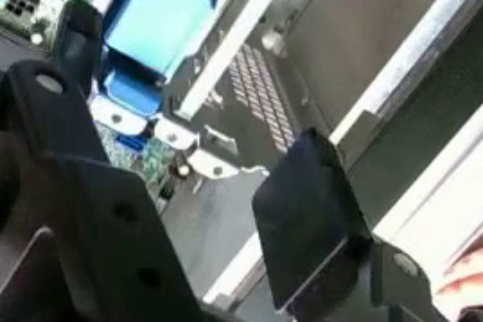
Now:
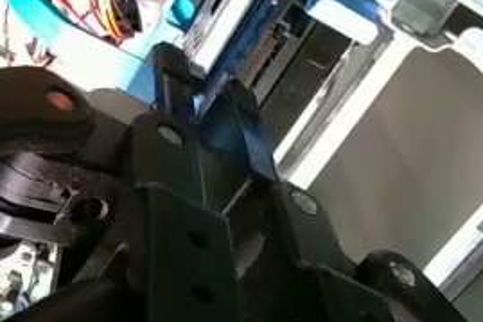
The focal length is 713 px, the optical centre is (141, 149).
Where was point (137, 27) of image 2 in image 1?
out of view
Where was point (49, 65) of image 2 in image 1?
out of view
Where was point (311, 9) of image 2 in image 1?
out of view
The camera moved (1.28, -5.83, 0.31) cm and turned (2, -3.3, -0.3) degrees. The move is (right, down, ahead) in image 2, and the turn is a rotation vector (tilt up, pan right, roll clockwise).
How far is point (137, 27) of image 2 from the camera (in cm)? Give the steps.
Same point in image 1: out of view, so can't triangulate
Depth ≈ 30.4 cm
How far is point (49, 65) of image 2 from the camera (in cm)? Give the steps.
Same point in image 1: out of view, so can't triangulate
Depth ≈ 32.0 cm
